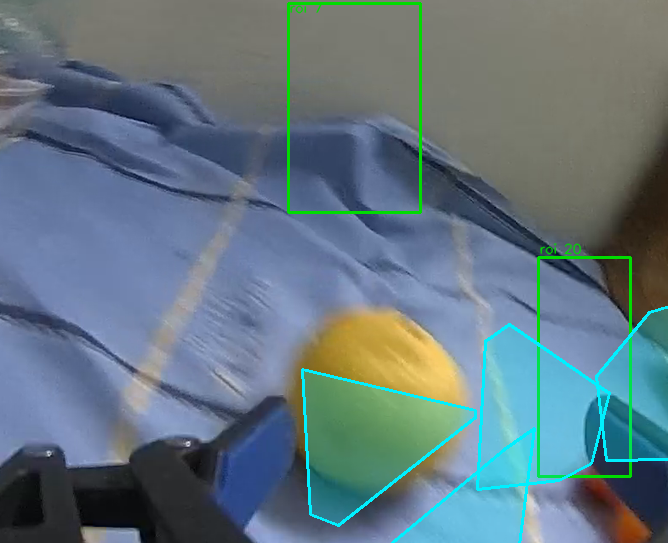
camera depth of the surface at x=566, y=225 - 50.6 cm
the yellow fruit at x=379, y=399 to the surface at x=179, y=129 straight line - 28.4 cm
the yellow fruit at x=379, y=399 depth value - 20.1 cm
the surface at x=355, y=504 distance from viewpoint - 21.7 cm
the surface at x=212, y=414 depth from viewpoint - 23.3 cm
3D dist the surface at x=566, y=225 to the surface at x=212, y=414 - 37.5 cm
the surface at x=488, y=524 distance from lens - 22.6 cm
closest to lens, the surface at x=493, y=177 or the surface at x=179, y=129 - the surface at x=179, y=129
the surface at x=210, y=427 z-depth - 22.6 cm
